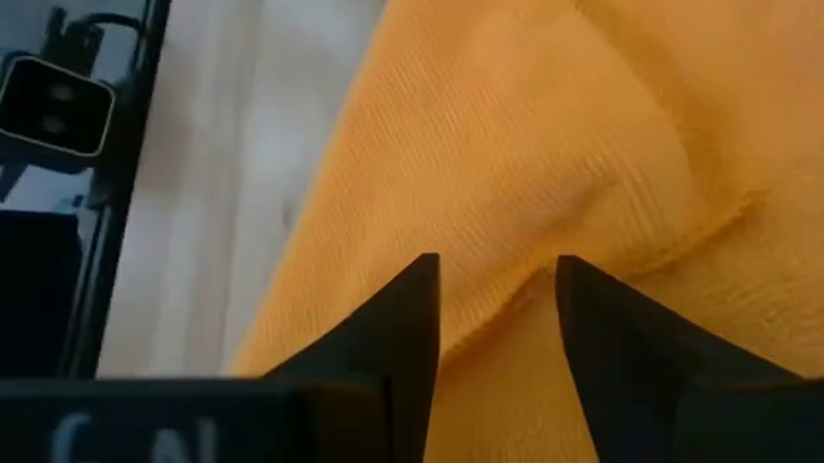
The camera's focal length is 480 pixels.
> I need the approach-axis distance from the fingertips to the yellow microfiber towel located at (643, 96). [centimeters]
2.6
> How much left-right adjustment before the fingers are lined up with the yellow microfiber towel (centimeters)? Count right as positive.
3.4
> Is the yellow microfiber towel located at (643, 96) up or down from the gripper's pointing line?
up
